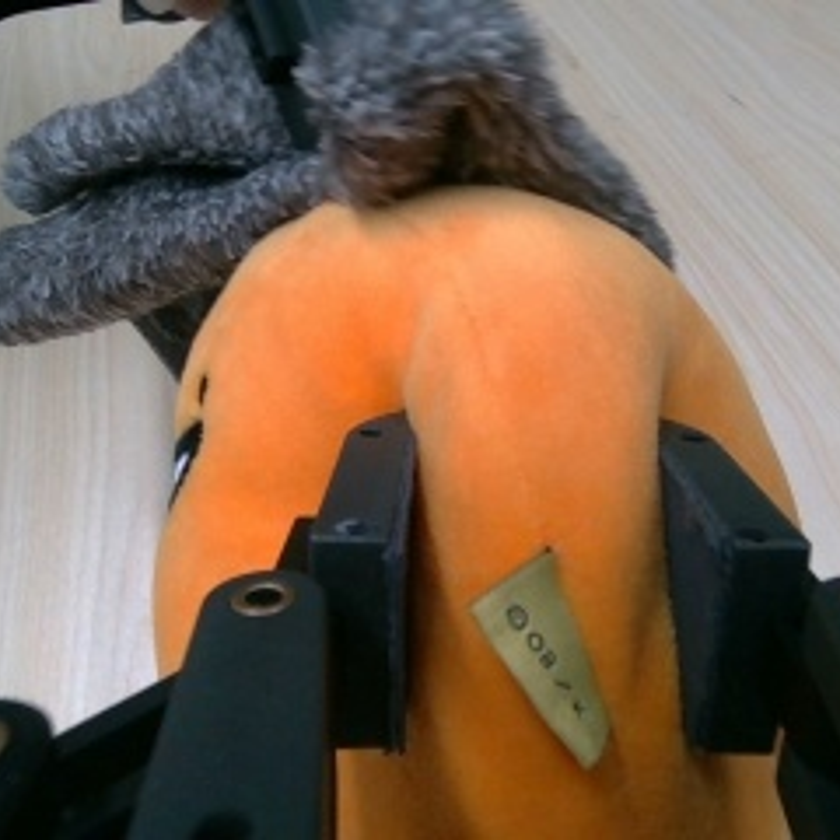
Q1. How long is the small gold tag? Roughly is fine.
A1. 19 mm

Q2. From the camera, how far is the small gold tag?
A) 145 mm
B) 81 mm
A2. B

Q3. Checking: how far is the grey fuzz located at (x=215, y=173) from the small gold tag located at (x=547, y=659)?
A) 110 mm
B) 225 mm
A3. A

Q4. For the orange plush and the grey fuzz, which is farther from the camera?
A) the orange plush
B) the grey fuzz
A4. B

